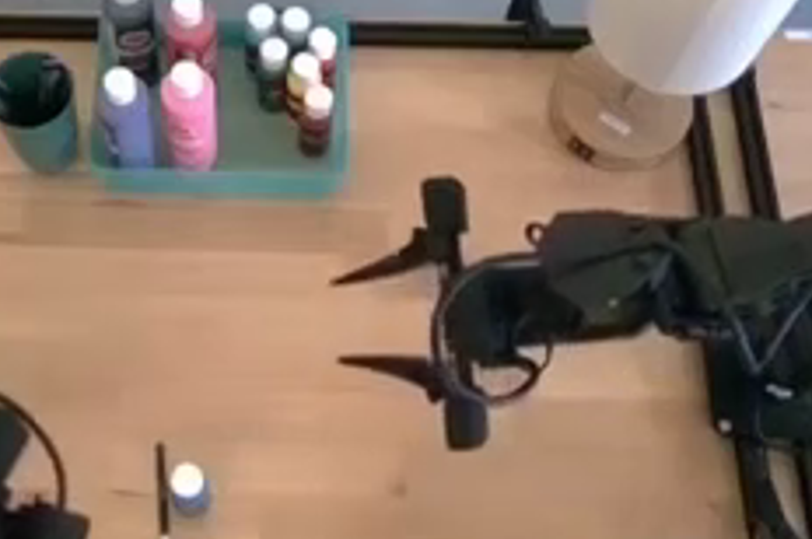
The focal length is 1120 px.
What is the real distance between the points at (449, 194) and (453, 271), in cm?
5.7
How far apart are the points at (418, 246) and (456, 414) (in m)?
0.12
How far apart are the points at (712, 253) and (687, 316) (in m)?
0.05
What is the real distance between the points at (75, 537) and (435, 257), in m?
0.31
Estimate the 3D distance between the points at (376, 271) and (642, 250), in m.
0.19
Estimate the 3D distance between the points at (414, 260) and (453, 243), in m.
0.04
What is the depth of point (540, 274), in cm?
75.7
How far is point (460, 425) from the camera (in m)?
0.75
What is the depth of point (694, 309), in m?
0.72
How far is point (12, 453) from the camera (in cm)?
79.8
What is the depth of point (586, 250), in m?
0.68
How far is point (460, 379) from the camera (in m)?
0.78
